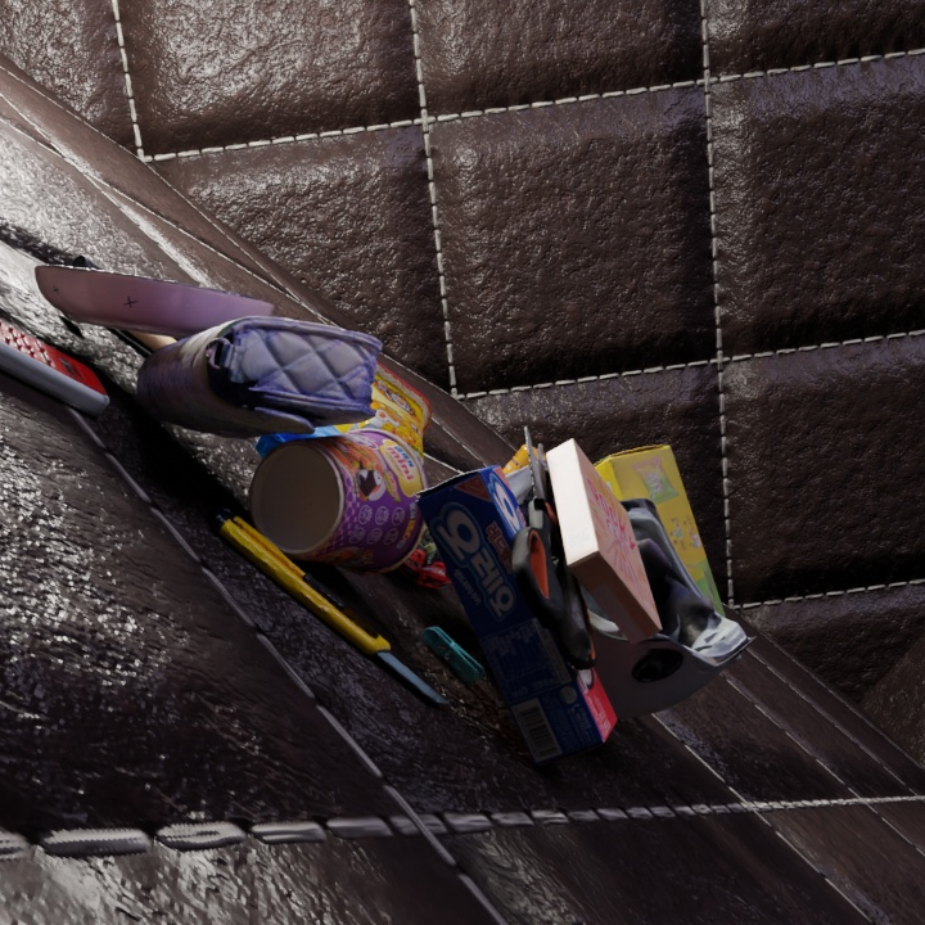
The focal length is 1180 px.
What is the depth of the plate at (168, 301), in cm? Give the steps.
Edges: (34, 277), (271, 315)
True size across the line of sight ≈ 19.3 cm
Size in the image = √((271 − 34)² + (315 − 277)²) = 240 px
Depth = focal length × true size / size in the image = 1180 × 19.3 / 240 = 94.9 cm
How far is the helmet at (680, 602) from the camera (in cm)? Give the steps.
Edges: (523, 461), (641, 715)
True size across the line of sight ≈ 23.3 cm
Size in the image = √((641 − 523)² + (715 − 461)²) = 280 px
Depth = focal length × true size / size in the image = 1180 × 23.3 / 280 = 98.2 cm
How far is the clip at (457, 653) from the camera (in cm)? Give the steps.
Edges: (424, 628), (480, 681)
True size across the line of sight ≈ 5.8 cm
Size in the image = √((480 − 424)² + (681 − 628)²) = 77 px
Depth = focal length × true size / size in the image = 1180 × 5.8 / 77 = 88.9 cm
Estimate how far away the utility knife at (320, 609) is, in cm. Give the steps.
Edges: (218, 516), (443, 706)
True size across the line of sight ≈ 19.5 cm
Size in the image = √((443 − 218)² + (706 − 516)²) = 294 px
Depth = focal length × true size / size in the image = 1180 × 19.5 / 294 = 78.3 cm
